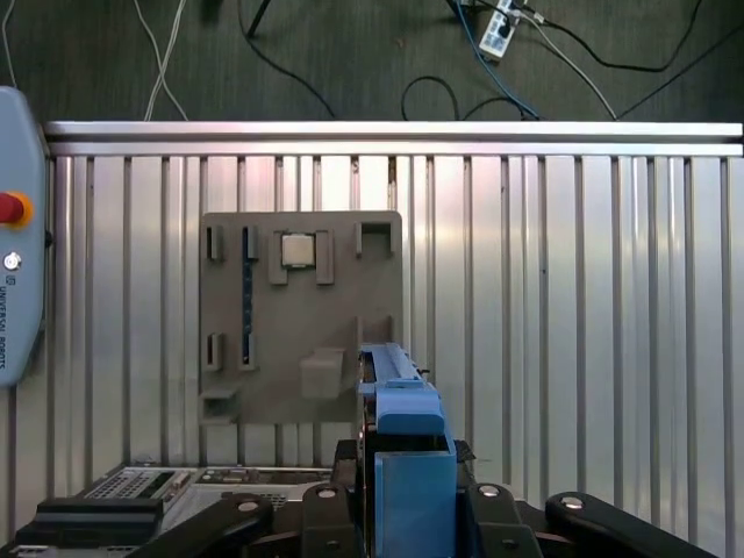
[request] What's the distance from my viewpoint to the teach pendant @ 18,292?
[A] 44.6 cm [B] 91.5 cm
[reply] [A]
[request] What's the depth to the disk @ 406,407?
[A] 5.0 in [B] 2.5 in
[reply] [A]
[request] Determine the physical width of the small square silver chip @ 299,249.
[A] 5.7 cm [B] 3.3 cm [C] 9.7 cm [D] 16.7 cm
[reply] [B]
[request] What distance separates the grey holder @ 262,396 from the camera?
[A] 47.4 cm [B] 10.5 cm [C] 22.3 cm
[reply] [A]
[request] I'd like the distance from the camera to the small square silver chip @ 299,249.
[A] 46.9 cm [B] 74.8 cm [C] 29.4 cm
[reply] [A]
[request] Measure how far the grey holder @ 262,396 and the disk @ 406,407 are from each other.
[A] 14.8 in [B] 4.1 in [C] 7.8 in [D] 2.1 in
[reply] [A]
